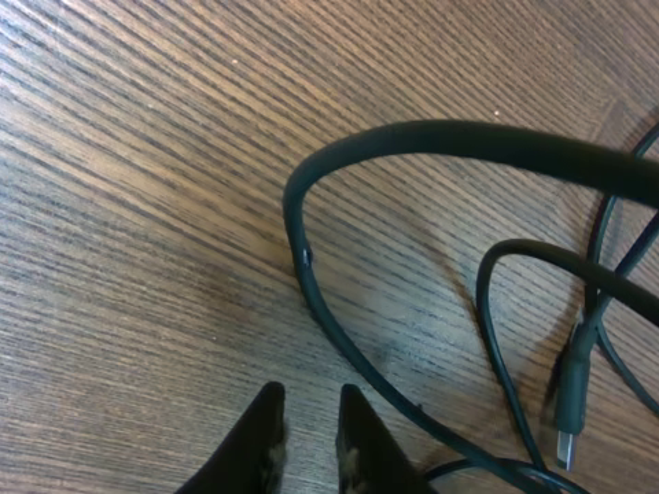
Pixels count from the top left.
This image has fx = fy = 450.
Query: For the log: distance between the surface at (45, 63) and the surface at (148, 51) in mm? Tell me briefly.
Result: Looks like 20 millimetres.
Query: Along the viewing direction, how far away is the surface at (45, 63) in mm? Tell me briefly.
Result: Estimated at 86 millimetres.
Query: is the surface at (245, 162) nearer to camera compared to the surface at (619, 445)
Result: Yep
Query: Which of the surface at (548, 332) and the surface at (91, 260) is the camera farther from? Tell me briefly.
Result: The surface at (548, 332) is farther.
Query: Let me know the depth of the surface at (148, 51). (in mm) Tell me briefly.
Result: Looks like 93 millimetres.
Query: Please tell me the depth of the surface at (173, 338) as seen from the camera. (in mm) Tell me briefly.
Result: Around 108 millimetres.
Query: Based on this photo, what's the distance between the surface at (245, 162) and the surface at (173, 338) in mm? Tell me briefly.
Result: It's about 46 millimetres.
